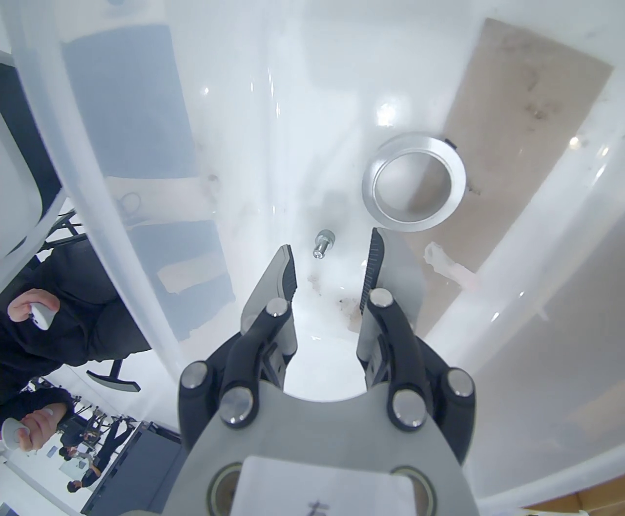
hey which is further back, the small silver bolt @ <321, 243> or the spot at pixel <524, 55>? small silver bolt @ <321, 243>
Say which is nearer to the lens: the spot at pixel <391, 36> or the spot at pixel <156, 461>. spot at pixel <391, 36>
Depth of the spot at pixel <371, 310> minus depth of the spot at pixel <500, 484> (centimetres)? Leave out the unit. -4.1
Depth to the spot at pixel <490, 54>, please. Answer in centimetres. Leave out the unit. 9.4
